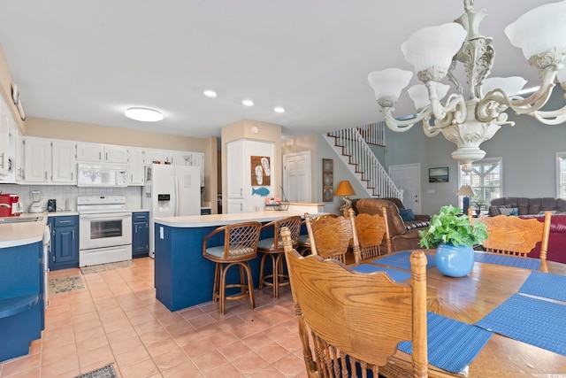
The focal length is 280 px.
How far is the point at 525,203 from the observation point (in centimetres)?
567

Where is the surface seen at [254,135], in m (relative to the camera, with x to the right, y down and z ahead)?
(-0.50, -0.93, 4.75)

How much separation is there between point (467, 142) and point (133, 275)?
4.36 metres

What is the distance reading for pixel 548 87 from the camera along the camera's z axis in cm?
119

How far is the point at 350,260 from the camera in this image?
4625 millimetres

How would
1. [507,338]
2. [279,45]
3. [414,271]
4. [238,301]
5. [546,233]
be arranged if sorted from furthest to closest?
[238,301]
[279,45]
[546,233]
[507,338]
[414,271]

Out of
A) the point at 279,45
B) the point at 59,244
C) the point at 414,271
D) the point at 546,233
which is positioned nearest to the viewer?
the point at 414,271

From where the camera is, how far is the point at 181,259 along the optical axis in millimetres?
2838

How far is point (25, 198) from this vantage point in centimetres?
450

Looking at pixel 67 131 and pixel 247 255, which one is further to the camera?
pixel 67 131

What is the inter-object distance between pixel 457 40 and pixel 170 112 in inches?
157

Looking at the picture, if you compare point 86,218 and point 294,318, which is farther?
point 86,218

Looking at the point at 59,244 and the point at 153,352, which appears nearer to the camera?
the point at 153,352

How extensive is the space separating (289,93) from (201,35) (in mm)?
1485

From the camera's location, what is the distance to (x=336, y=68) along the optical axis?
284cm

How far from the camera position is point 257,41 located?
2.32 meters

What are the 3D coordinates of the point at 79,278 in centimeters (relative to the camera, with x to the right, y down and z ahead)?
(-292, 128, 395)

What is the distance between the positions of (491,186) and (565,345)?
726 cm

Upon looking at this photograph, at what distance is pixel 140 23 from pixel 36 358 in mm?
2590

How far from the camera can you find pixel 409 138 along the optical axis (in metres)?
8.34

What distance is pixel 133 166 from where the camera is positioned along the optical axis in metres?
5.28

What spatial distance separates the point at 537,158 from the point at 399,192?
2.94 meters

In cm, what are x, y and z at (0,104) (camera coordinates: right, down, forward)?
(-255, -77, 248)
